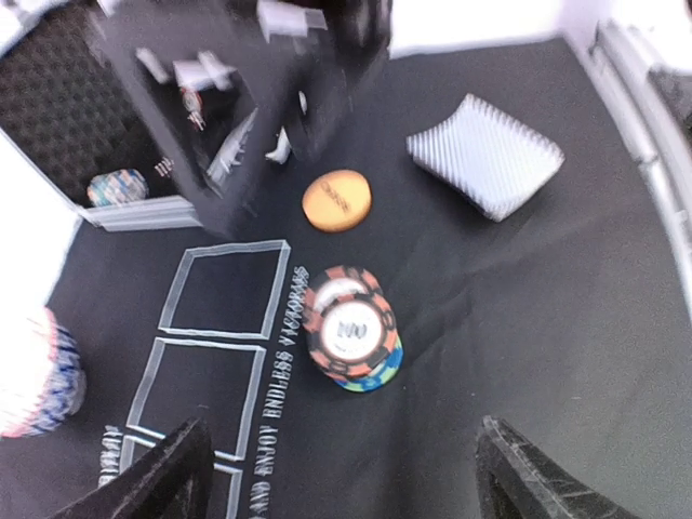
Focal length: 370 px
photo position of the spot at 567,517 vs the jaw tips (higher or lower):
lower
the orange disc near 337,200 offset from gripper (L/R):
left: 0.4 centimetres
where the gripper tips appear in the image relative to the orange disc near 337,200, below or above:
below
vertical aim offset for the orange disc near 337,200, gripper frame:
up: 1.1 centimetres
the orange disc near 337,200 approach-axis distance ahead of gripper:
18.5 centimetres
